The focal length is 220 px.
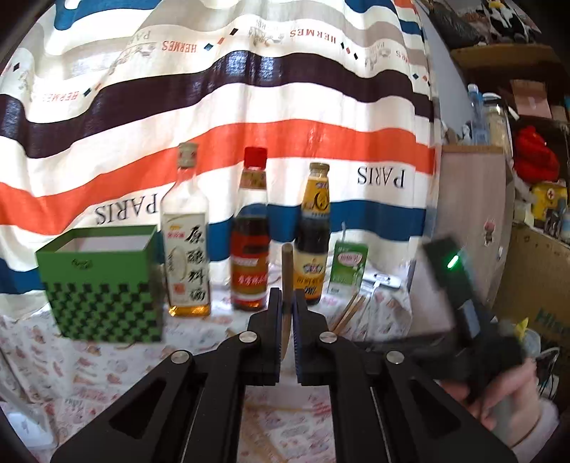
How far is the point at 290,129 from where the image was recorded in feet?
1.034

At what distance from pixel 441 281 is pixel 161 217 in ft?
1.011

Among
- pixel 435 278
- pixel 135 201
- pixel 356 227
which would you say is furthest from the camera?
pixel 356 227

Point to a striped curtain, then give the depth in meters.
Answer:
(249, 107), 0.300 meters

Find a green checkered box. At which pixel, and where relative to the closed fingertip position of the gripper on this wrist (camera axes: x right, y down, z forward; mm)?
(102, 281), offset (-210, 16, 54)

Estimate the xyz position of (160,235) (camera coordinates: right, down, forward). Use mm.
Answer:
(-176, -4, 278)

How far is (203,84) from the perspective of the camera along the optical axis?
10.77 inches

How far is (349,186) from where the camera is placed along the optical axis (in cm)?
40.8

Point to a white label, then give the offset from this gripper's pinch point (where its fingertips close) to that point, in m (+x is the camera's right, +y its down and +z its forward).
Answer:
[185, 246], offset (-0.131, -0.024, 0.141)

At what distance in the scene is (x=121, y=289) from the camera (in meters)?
0.198

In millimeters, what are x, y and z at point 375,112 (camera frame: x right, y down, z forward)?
(180, -247, 352)

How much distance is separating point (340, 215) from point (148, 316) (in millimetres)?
365

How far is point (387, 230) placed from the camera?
1.191 feet

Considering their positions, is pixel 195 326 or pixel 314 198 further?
pixel 314 198

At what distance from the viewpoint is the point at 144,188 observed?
308mm

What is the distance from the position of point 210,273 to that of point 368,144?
0.383 meters

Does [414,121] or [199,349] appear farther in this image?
[414,121]

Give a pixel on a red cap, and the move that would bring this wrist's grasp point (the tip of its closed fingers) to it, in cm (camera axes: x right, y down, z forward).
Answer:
[255, 158], offset (-4.0, -14.9, 16.6)

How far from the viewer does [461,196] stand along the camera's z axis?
1.087 feet

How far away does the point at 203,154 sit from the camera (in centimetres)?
28.8

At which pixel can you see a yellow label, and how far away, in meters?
[310, 271], 0.354 meters

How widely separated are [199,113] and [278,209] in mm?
206

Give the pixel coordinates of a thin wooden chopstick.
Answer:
(286, 271)
